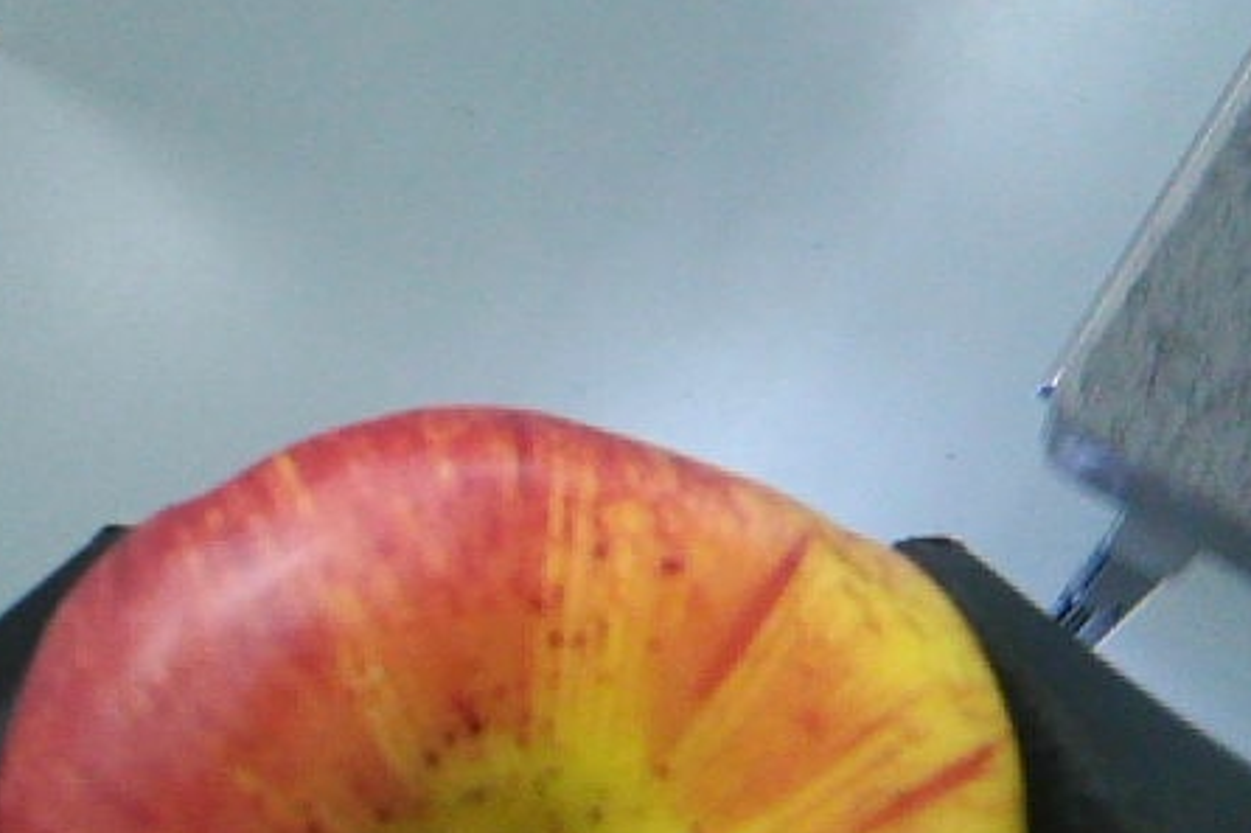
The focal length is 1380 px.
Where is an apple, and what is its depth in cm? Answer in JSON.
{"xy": [475, 708], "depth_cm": 8.4}
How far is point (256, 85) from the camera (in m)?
1.39
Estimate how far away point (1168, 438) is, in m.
0.30
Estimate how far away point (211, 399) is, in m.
1.27
